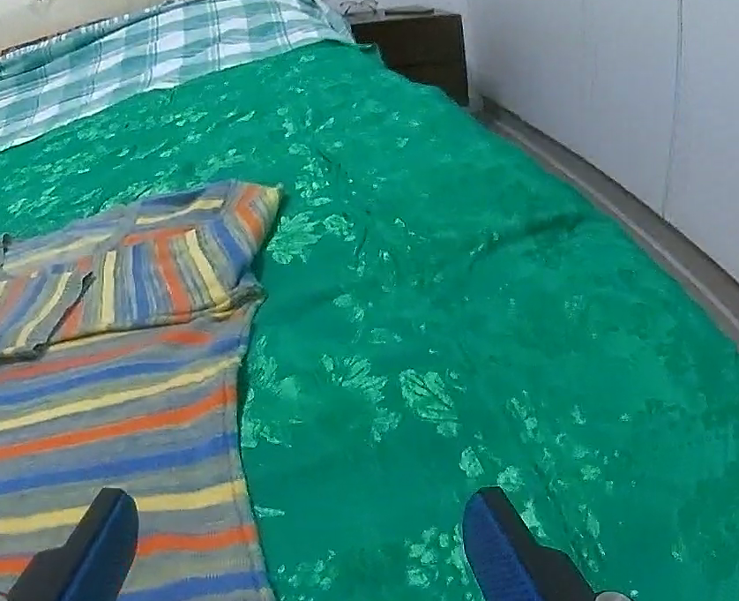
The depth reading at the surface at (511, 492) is 21.2 centimetres.
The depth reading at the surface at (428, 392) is 26.9 centimetres.
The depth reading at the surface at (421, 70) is 169.7 centimetres.
